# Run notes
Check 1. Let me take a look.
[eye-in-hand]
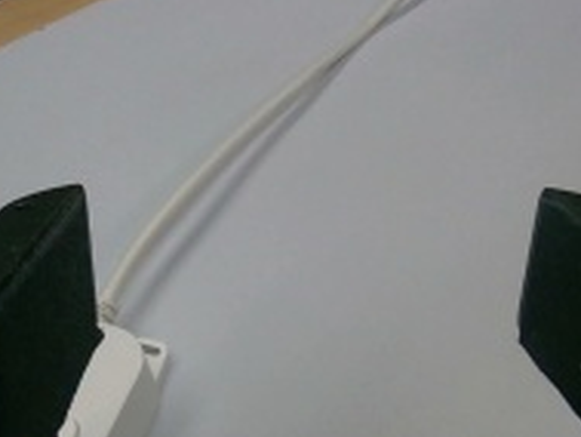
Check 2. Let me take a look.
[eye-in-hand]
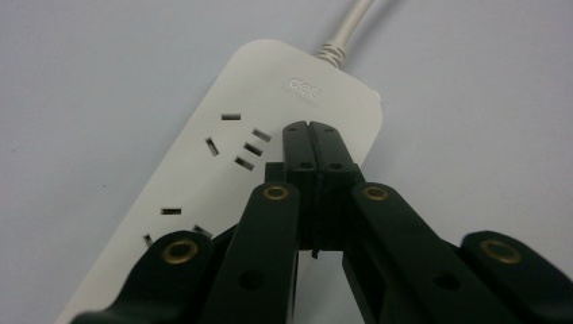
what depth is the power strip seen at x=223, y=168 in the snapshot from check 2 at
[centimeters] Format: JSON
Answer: {"value_cm": 11.3}
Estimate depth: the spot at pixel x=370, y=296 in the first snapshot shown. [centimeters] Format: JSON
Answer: {"value_cm": 29.5}
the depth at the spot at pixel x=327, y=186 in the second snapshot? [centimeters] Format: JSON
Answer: {"value_cm": 8.1}
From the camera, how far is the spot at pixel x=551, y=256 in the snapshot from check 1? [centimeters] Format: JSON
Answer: {"value_cm": 10.2}
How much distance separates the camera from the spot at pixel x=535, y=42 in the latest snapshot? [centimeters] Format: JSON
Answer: {"value_cm": 15.7}
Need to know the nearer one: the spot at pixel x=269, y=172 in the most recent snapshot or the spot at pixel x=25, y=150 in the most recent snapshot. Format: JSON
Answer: {"value": "spot at pixel x=269, y=172 in the most recent snapshot"}
